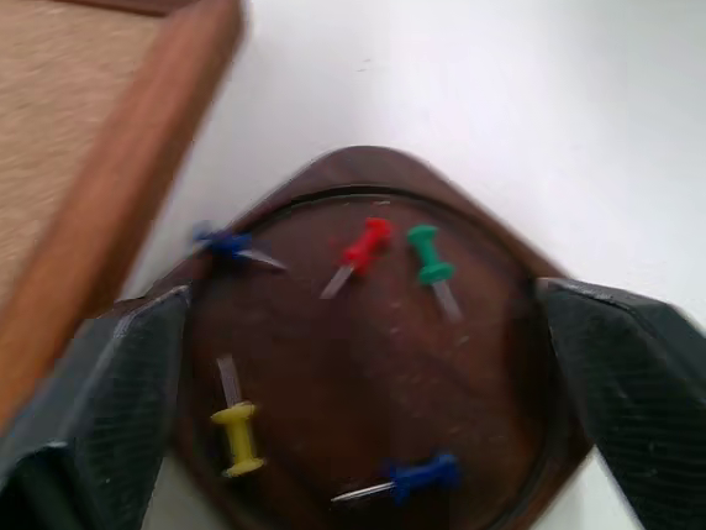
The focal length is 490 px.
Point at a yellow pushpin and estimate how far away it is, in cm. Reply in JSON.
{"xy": [235, 418], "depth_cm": 10.2}
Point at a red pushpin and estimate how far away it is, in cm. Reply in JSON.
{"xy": [358, 255], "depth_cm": 12.3}
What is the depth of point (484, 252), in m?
0.121
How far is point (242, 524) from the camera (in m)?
0.095
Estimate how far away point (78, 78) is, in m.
0.149
